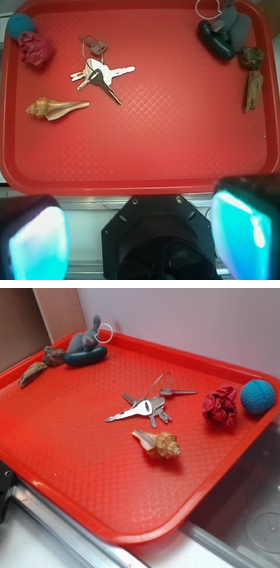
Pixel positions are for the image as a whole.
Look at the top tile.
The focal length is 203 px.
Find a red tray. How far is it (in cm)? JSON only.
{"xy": [139, 163], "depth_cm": 28.7}
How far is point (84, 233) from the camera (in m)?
0.282
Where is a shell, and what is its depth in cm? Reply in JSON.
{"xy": [55, 108], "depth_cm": 27.4}
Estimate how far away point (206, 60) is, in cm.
30.3
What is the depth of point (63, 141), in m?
0.289
